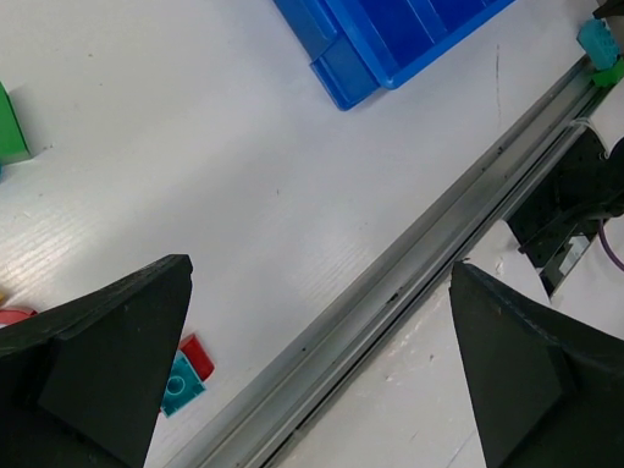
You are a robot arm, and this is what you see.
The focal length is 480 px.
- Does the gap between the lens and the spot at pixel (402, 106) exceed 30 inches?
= No
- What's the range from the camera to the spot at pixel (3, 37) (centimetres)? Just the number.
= 34.3
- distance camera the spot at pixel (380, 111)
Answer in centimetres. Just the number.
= 47.0
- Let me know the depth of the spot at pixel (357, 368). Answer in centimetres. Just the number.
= 45.5
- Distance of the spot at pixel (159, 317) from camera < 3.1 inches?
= No
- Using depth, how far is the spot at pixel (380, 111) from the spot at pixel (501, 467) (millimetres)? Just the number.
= 407
